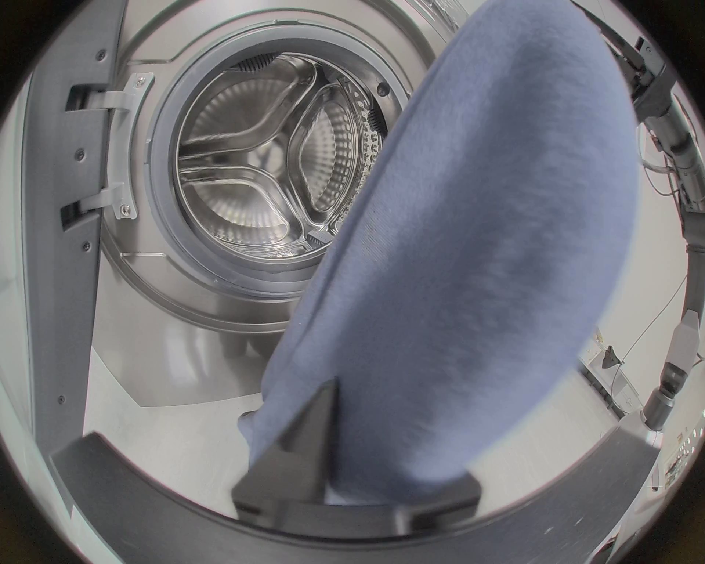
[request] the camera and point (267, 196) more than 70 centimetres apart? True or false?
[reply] False
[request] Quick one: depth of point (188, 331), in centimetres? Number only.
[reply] 19.7
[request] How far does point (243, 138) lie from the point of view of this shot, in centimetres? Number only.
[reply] 31.1
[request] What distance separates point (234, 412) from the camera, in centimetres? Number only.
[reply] 32.2
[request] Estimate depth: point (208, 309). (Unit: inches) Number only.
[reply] 8.0
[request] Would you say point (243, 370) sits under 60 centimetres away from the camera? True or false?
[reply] True
